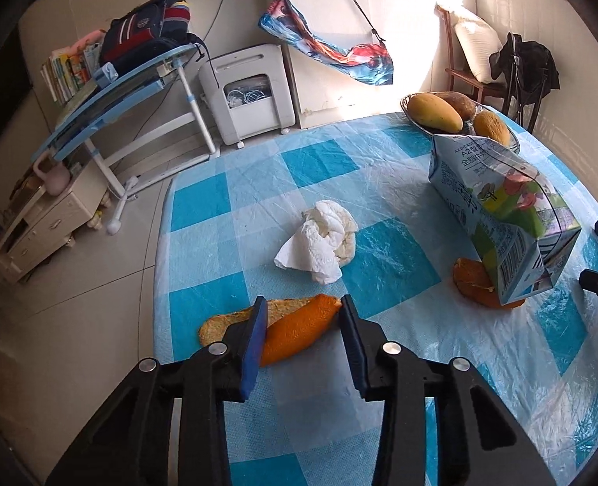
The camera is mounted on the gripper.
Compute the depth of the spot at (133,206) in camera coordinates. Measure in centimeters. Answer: 100.5
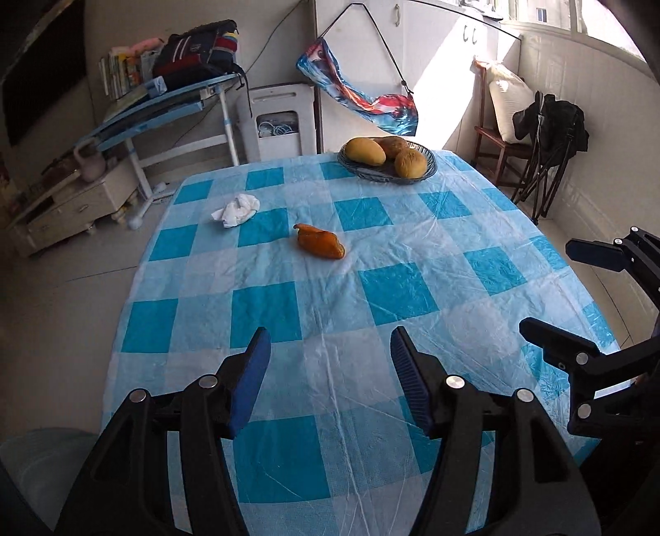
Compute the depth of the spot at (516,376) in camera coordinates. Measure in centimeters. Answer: 13.8
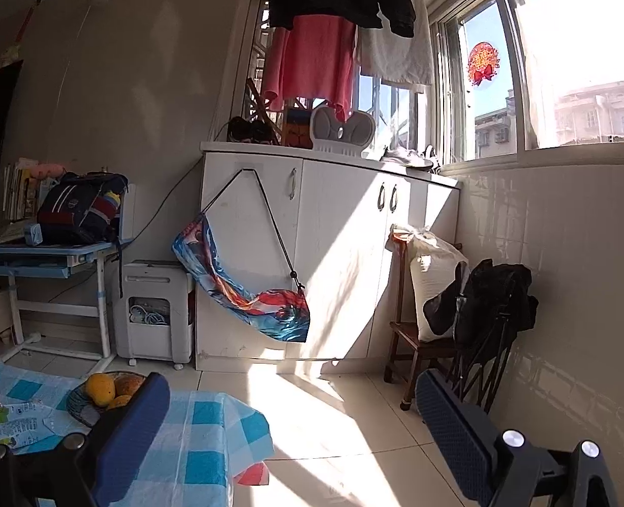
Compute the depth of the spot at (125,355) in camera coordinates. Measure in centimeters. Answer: 116.2
